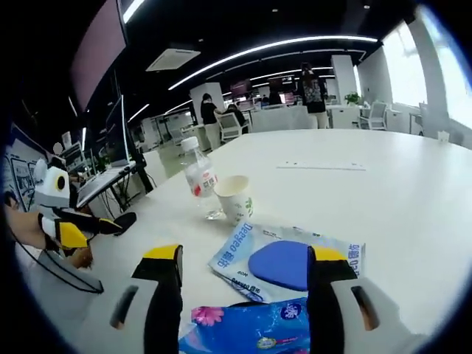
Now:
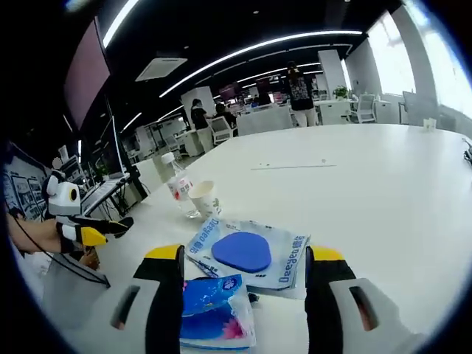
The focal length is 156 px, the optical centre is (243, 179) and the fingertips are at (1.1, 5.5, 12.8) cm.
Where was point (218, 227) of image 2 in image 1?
[252, 234]
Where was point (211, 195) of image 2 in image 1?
[244, 193]
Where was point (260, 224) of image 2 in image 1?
[306, 231]
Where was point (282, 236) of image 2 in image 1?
[333, 245]
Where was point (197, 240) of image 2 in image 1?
[226, 250]
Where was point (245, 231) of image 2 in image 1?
[288, 239]
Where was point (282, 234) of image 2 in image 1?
[332, 243]
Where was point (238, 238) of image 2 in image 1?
[280, 248]
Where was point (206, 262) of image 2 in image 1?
[243, 280]
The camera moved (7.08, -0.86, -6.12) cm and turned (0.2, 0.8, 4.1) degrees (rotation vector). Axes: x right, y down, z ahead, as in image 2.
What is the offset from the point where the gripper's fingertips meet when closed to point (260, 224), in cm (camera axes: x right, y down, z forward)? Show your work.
Match in image 1: (306, 231)
Lens distortion: too large to triangulate
Depth by eye ≈ 28.8 cm
Right of the camera ≈ 3.4 cm
Down from the camera ≈ 8.6 cm
Offset = (right, down, depth) − fingertips = (3.4, 8.6, 28.8) − (1.1, 5.5, 12.8) = (2.3, 3.1, 16.0) cm
Between the fingers? no
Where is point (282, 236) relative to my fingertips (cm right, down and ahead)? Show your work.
Match in image 1: (333, 245)
Lens distortion: too large to triangulate
Depth by eye ≈ 25.1 cm
Right of the camera ≈ 6.9 cm
Down from the camera ≈ 9.8 cm
Offset = (right, down, depth) − fingertips = (6.9, 9.8, 25.1) − (1.1, 5.5, 12.8) = (5.8, 4.3, 12.3) cm
Between the fingers? no
